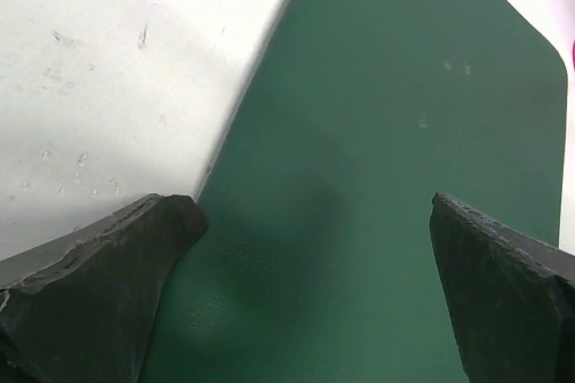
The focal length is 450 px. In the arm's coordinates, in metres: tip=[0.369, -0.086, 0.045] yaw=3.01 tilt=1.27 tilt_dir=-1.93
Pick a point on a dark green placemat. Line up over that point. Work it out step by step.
Dark green placemat: at (404, 86)
Going straight down, the gripper lands at: (264, 215)
Gap right in the image ≈ 0.075 m
Gap up in the image ≈ 0.072 m
Image right, in the arm's axes = (cos(yaw), sin(yaw)) = (cos(3.01), sin(3.01)) = (-0.991, 0.131)
Image up, in the arm's axes = (-sin(yaw), cos(yaw)) = (-0.131, -0.991)
Move = gap right · image right + gap up · image up = 0.075 · (-0.991, 0.131) + 0.072 · (-0.131, -0.991) = (-0.084, -0.062) m
Goal = tip + move = (0.369, -0.086) + (-0.084, -0.062) = (0.285, -0.148) m
Distance to move = √((-0.084)² + (-0.062)²) = 0.104 m
Lined up before the move (within 0.02 m)? 0.104 ≥ 0.02, so no
